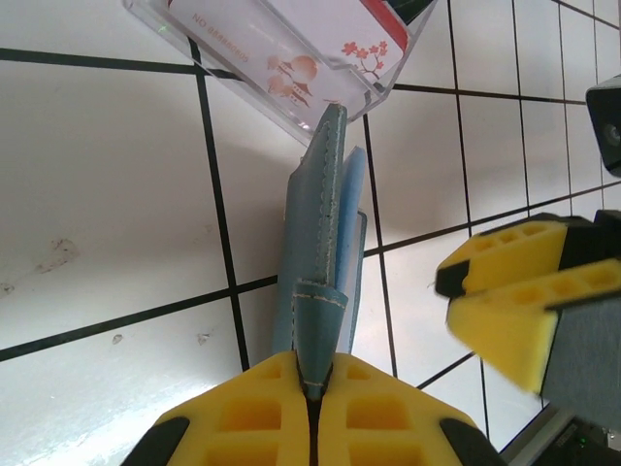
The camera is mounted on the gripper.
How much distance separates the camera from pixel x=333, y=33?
around 16 centimetres
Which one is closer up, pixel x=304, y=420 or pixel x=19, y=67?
pixel x=304, y=420
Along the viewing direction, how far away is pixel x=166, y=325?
around 16 centimetres
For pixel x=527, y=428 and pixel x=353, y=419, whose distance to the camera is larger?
pixel x=527, y=428
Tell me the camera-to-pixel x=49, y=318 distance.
around 14 centimetres
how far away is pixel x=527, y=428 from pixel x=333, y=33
around 38 centimetres
